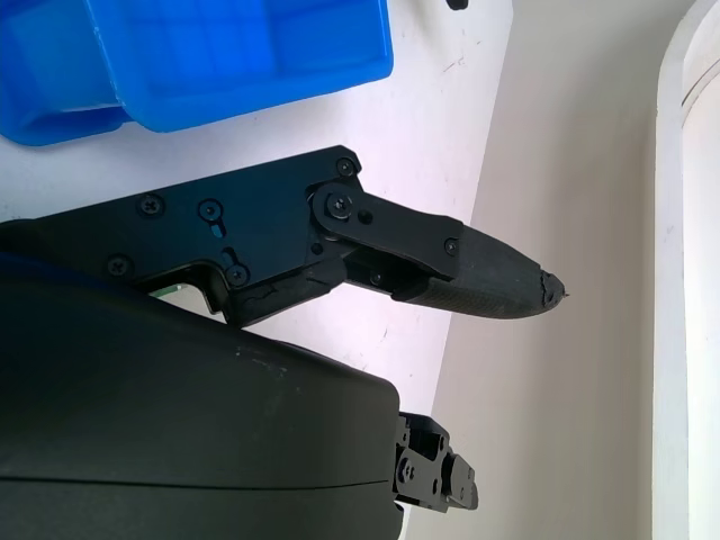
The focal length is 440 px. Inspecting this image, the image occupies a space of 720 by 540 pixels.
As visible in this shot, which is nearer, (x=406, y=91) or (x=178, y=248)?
(x=178, y=248)

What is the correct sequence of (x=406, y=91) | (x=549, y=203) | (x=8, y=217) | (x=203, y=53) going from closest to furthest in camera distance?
(x=8, y=217) → (x=203, y=53) → (x=406, y=91) → (x=549, y=203)

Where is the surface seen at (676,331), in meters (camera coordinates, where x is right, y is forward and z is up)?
(0.406, 0.578, -0.079)

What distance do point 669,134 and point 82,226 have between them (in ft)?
2.600

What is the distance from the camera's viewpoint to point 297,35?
246 mm

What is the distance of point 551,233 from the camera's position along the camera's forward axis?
2.310 ft

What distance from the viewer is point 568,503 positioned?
0.599m

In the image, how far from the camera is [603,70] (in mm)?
787

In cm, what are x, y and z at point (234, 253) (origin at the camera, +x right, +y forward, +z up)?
(-2.3, 7.7, 0.3)

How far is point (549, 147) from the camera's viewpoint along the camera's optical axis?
750 millimetres

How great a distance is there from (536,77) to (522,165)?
18.4 cm

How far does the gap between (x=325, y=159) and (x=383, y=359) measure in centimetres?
34.9

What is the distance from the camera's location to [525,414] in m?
0.633

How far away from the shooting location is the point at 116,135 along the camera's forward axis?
0.585ft

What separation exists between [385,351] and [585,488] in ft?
1.320

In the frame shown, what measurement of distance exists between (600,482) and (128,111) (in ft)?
2.309

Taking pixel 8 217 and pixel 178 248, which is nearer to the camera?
pixel 178 248

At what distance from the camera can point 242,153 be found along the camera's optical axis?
242 millimetres

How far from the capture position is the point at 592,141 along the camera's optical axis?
0.747m

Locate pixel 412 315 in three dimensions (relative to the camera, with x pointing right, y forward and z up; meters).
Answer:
(0.046, 0.479, -0.048)

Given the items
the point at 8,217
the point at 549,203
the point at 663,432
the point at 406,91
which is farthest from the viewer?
the point at 549,203

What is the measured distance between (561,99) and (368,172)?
574 millimetres

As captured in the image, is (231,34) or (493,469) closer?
(231,34)
